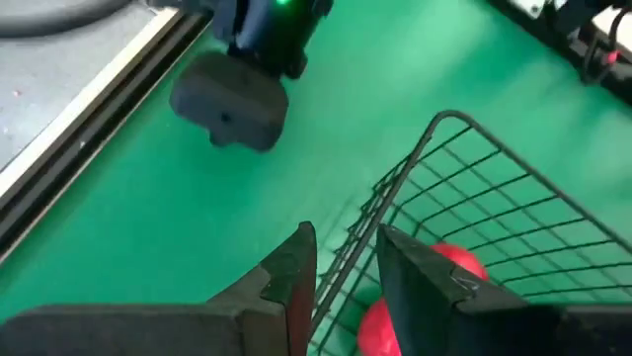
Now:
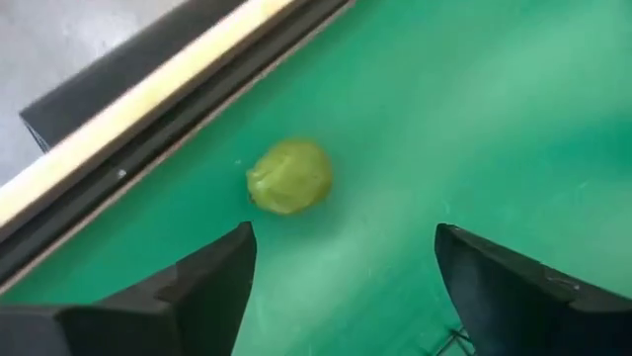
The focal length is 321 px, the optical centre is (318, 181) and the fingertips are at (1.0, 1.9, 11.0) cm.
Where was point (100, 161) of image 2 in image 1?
[70, 133]
